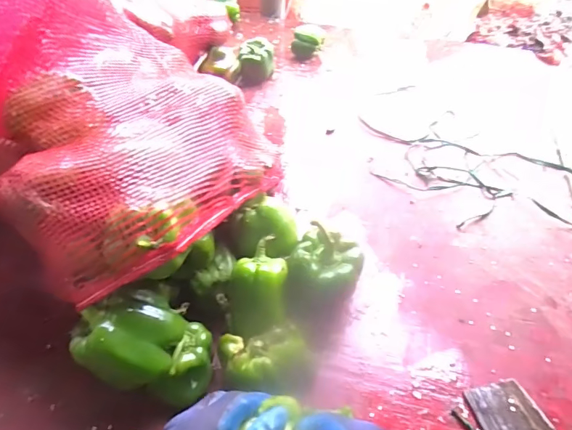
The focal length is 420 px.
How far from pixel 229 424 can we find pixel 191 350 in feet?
0.521

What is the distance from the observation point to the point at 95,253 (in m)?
0.384

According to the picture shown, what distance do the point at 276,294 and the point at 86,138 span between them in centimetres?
25.7

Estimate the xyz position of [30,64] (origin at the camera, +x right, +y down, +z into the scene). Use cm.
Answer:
(-26.4, -15.6, 43.8)

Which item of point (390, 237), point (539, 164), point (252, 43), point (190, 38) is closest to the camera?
point (390, 237)

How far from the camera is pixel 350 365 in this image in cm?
50.7

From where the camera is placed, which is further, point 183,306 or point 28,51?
point 183,306

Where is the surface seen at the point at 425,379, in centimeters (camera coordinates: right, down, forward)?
(16.7, 19.6, 50.5)

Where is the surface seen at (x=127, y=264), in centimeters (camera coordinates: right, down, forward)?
(-14.1, 4.4, 37.5)

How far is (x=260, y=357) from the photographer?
1.499 ft

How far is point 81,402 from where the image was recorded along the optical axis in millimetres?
470

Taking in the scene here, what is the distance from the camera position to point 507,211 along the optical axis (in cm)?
69.0

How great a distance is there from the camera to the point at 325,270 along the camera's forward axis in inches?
19.78

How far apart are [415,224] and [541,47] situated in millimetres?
1538

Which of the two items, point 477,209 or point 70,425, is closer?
point 70,425

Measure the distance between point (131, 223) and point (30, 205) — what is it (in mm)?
95

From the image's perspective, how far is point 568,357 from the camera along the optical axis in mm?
525

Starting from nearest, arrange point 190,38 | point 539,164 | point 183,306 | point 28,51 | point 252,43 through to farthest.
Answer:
point 28,51
point 183,306
point 539,164
point 190,38
point 252,43

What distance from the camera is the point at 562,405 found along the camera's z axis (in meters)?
0.483

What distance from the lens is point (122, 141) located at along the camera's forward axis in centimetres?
42.5

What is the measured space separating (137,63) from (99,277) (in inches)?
11.60

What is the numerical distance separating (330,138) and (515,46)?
136.7 cm

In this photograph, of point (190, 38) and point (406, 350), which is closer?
point (406, 350)
